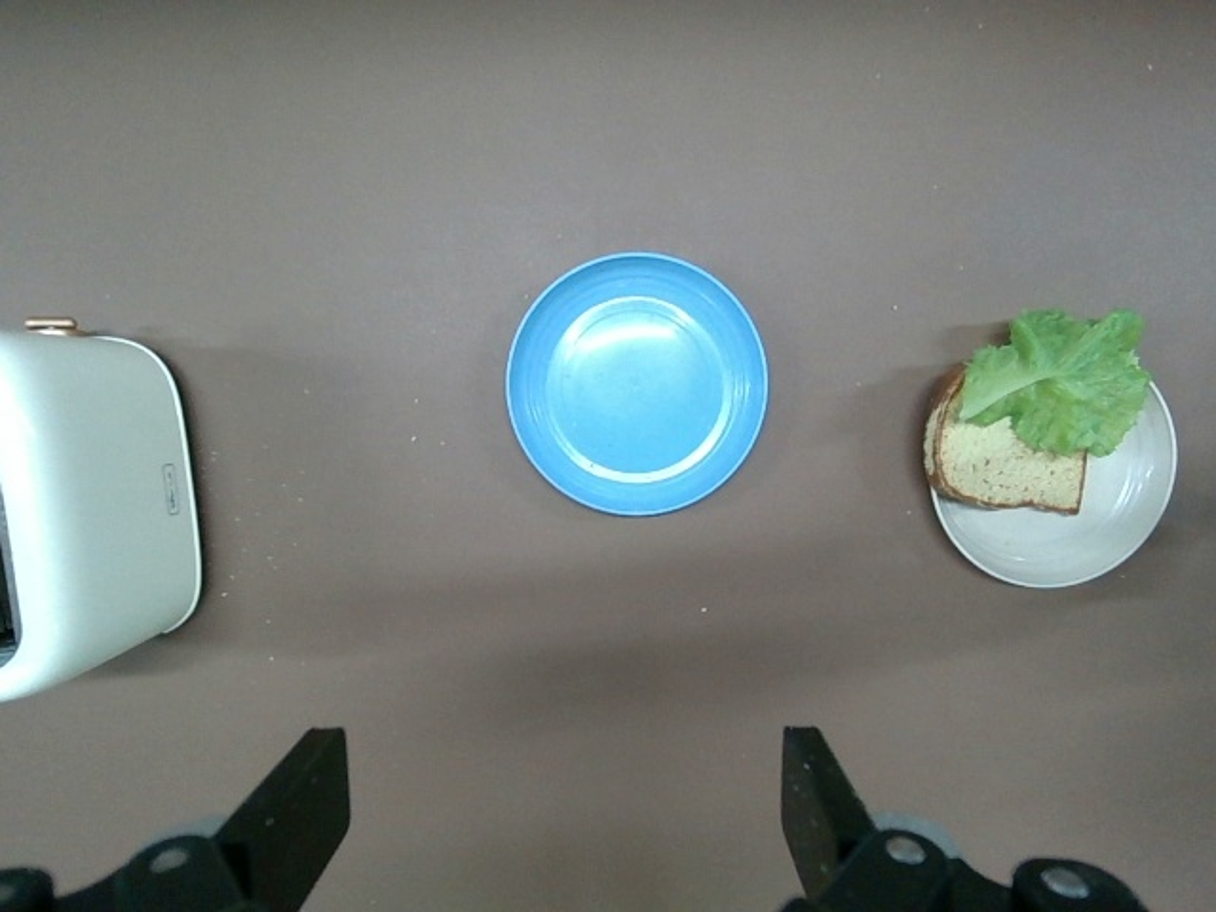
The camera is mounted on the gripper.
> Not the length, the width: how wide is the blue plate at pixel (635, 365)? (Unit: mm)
Somewhere near 200 millimetres.
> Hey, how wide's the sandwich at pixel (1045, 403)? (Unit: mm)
I'd say 151 millimetres.
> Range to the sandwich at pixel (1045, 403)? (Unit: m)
About 0.551 metres from the camera.
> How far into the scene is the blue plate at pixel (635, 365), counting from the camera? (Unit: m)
0.575 metres, roughly.
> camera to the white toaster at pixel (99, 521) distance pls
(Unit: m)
It's about 0.457 metres away.
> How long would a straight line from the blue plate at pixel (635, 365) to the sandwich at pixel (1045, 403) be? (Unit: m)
The distance is about 0.311 metres.
